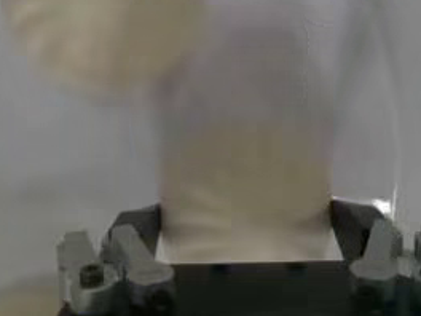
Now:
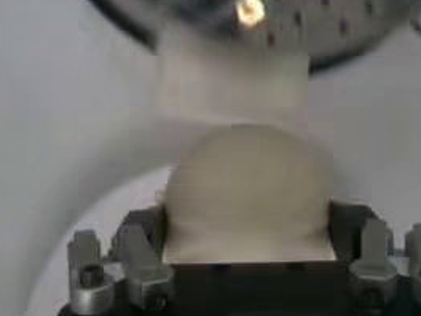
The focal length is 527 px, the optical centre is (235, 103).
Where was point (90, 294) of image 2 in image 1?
on the gripper
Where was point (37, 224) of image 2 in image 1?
out of view
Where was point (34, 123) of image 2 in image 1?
out of view
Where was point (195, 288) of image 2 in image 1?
on the gripper
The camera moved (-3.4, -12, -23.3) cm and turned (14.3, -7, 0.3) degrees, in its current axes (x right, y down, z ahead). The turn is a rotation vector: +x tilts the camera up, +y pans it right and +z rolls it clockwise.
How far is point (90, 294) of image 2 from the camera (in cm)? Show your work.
In image 1: it moves with the camera, so can't triangulate
Estimated depth ≈ 14.2 cm
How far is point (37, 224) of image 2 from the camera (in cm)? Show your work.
In image 1: out of view, so can't triangulate
Estimated depth ≈ 45.0 cm
